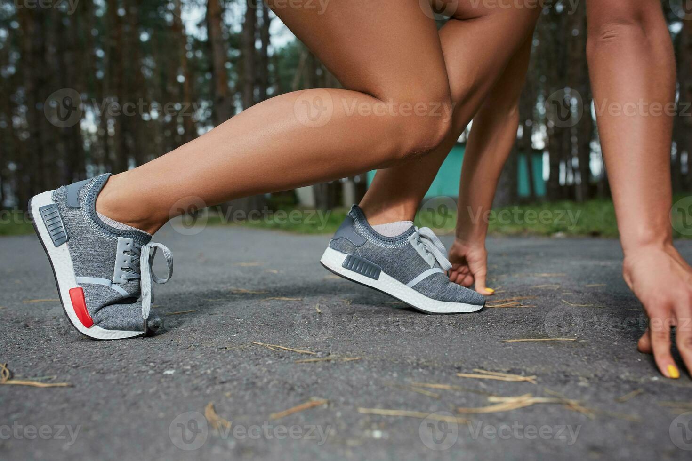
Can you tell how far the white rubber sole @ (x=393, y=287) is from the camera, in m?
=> Roughly 1.069 meters.
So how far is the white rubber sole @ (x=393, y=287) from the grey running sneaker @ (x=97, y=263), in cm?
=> Roughly 44.7 centimeters.
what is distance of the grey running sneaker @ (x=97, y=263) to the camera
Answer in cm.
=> Roughly 95.0 centimeters.
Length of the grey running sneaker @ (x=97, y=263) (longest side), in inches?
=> Roughly 9.4 inches.
